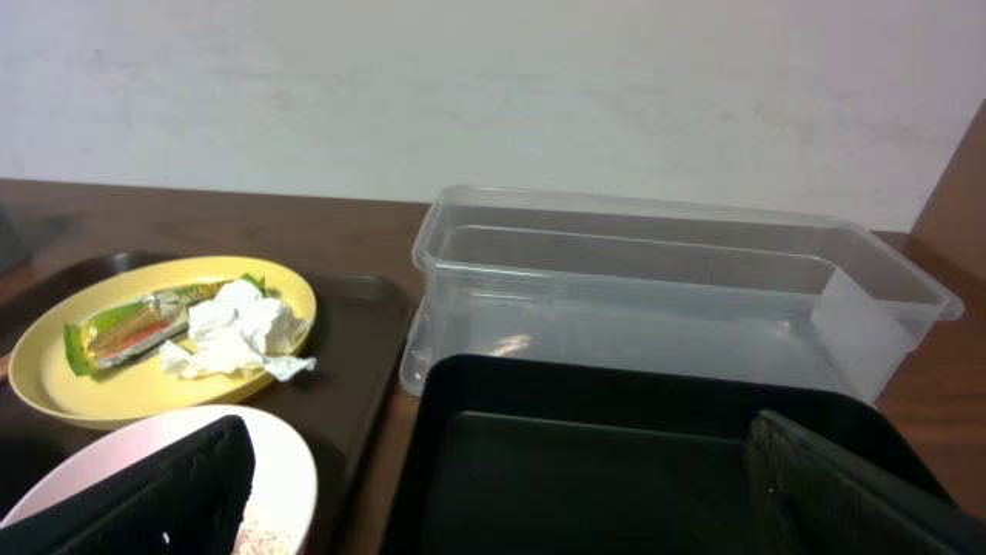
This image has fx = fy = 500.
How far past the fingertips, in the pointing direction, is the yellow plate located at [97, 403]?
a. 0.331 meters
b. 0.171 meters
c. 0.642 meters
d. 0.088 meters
b. 0.171 meters
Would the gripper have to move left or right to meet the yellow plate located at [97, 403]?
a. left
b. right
a. left
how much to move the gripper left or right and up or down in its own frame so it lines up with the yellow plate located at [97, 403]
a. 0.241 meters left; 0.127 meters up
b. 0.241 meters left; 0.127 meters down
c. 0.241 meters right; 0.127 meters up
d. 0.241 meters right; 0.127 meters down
b. 0.241 meters left; 0.127 meters down
